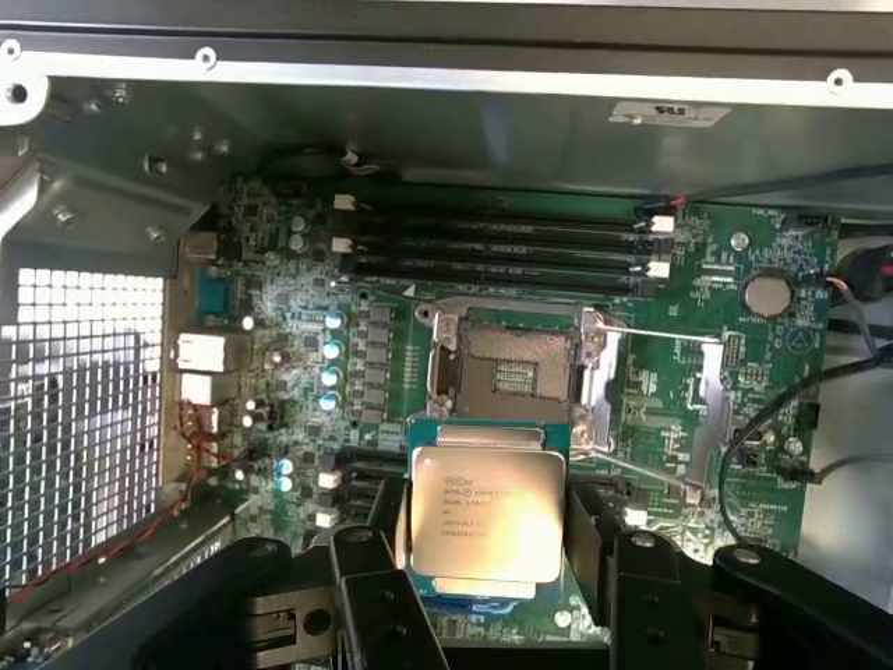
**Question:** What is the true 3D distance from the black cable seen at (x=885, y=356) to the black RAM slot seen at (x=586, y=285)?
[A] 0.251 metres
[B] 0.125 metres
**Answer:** [B] 0.125 metres

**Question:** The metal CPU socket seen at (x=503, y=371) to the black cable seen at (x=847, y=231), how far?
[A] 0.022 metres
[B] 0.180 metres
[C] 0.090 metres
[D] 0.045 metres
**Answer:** [B] 0.180 metres

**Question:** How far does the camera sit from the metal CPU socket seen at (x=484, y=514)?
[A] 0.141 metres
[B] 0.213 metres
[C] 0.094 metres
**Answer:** [A] 0.141 metres

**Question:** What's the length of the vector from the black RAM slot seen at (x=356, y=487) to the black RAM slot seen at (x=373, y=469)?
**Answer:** 0.013 metres.

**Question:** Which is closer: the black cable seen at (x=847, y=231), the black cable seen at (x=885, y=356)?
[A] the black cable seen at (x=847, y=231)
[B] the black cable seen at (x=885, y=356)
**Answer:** [B] the black cable seen at (x=885, y=356)

